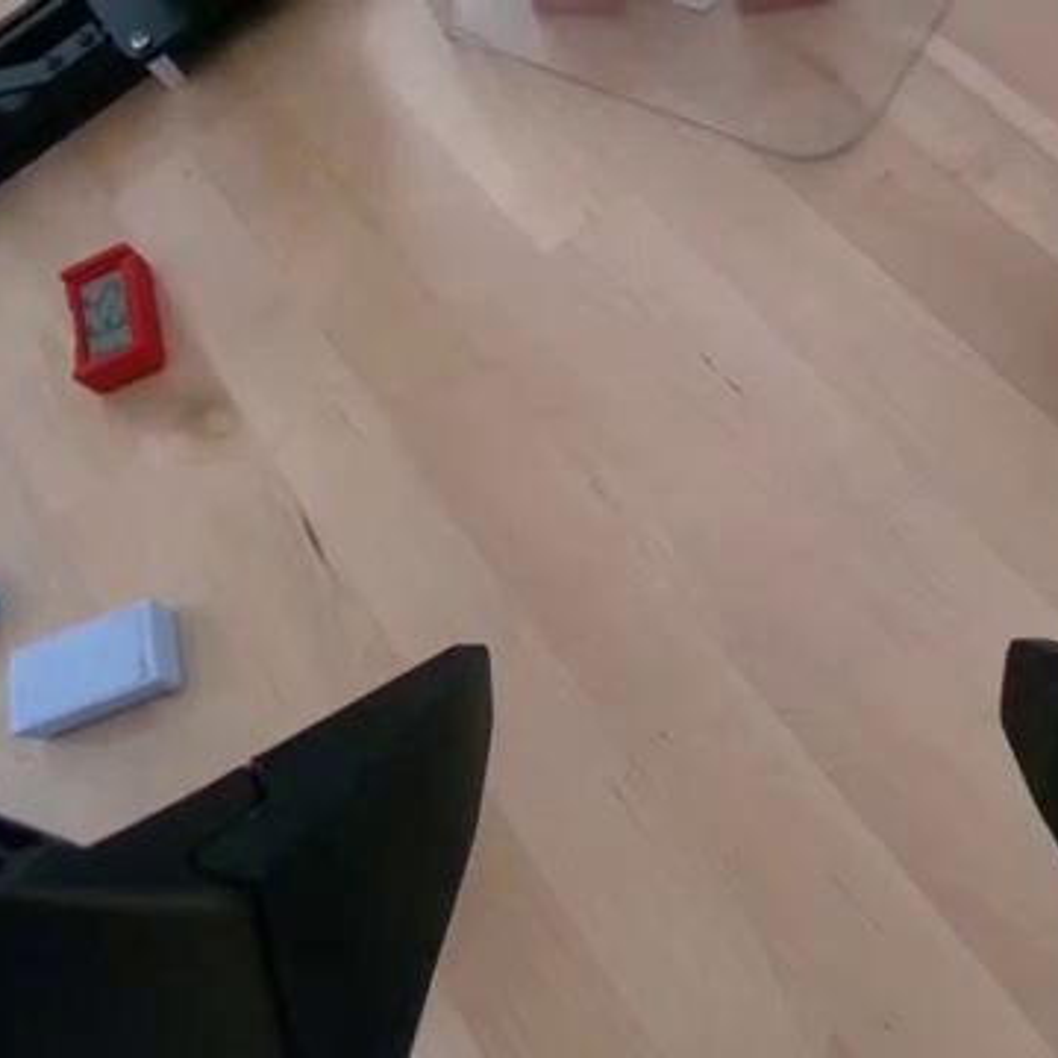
If paint floods the photo upward from the bottom, does the white block located at (101, 665) stay clear of it longer than the red-framed tag located at (107, 280)? No.
The red-framed tag located at (107, 280) sits toward which compass direction, west or east, if this photo was taken with the camera level and looking north? West.
